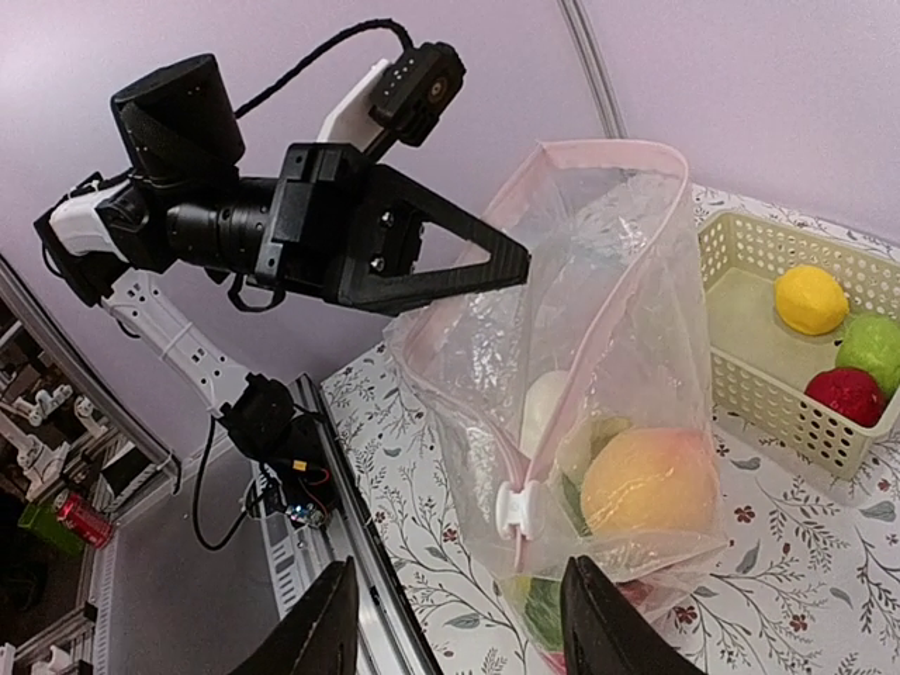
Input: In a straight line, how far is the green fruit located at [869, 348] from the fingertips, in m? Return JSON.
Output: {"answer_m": 0.409}
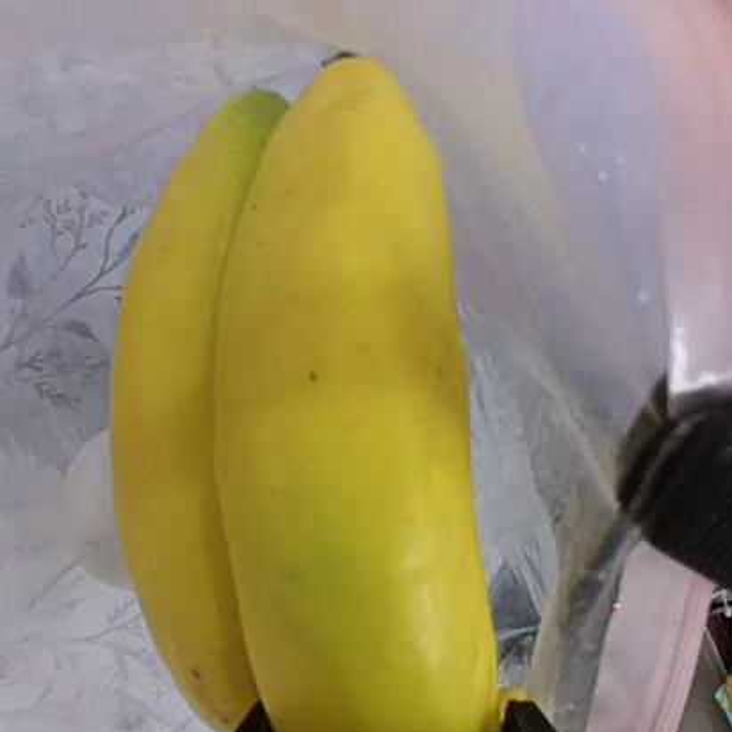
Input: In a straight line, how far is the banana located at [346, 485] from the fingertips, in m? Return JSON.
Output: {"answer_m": 0.054}
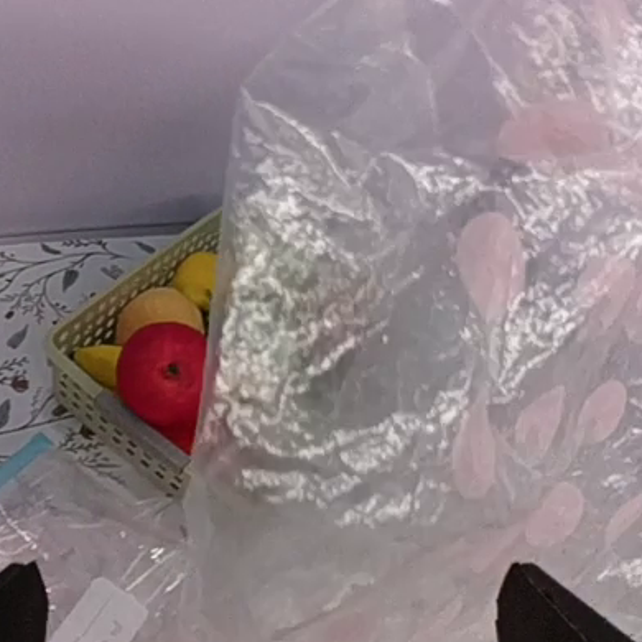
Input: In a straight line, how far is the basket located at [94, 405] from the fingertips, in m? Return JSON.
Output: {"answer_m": 0.349}
